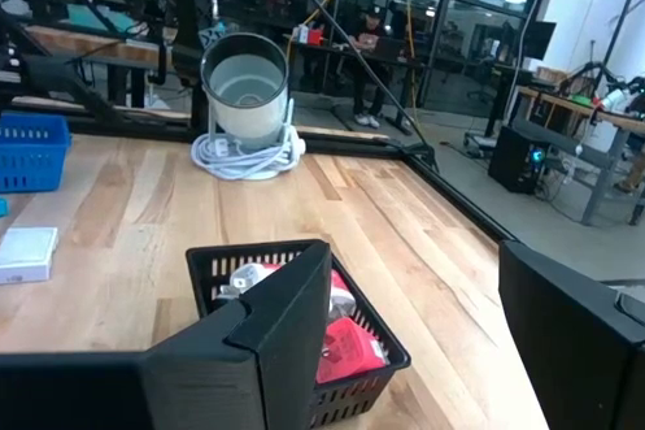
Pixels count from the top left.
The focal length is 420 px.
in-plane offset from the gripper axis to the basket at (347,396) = left 0.033 m / down 0.147 m
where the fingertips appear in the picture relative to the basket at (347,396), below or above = above
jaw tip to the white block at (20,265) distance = 0.362 m
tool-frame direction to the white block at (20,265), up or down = down
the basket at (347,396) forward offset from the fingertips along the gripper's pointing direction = 0.099 m
